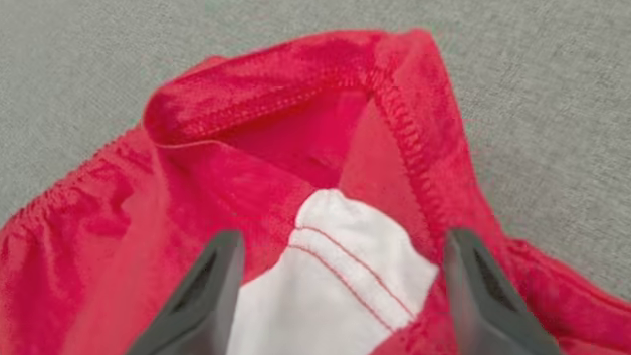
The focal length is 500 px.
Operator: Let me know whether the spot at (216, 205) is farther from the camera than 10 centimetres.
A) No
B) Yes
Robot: B)
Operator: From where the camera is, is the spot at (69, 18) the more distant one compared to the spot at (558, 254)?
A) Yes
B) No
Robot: A)
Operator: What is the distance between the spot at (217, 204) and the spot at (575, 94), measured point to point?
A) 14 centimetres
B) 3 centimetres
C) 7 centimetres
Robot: A)
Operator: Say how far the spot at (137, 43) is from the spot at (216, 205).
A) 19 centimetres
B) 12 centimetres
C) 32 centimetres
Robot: A)
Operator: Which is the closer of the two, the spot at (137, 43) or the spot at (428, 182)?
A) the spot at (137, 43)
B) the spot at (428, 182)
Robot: B)
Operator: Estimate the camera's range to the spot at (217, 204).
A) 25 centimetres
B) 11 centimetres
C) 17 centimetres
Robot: C)
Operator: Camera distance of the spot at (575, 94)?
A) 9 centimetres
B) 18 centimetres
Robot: B)
